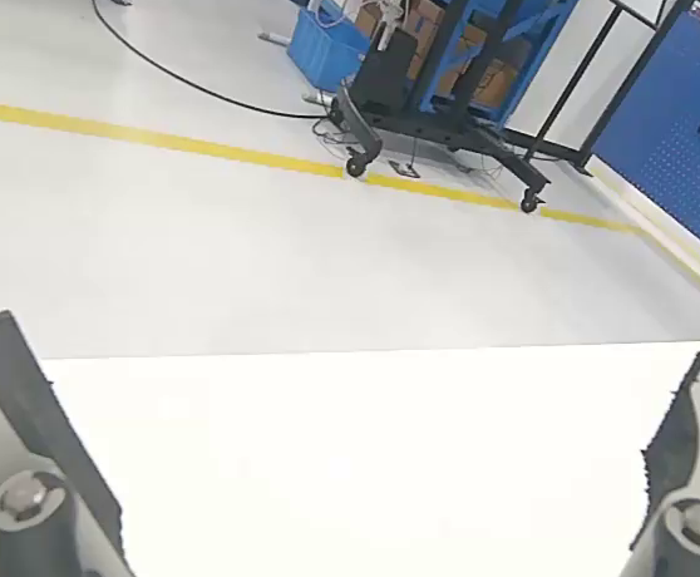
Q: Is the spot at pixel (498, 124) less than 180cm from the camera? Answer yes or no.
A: no
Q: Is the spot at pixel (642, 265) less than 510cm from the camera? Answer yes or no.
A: yes
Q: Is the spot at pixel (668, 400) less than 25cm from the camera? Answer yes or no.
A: no
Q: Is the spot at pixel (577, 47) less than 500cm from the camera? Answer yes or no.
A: yes
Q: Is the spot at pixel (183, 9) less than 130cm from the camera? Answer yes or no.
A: no
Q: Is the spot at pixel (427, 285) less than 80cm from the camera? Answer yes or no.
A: no
